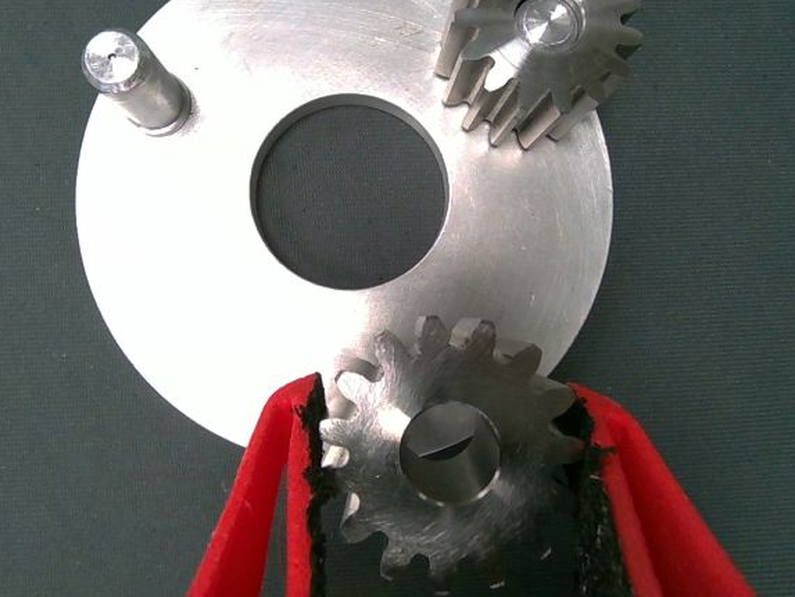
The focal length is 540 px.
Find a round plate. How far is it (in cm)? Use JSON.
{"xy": [300, 28], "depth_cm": 13.5}
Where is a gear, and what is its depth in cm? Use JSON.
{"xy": [537, 47], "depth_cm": 11.0}
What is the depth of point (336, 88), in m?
0.135
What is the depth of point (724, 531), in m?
0.139
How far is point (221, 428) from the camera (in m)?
0.128
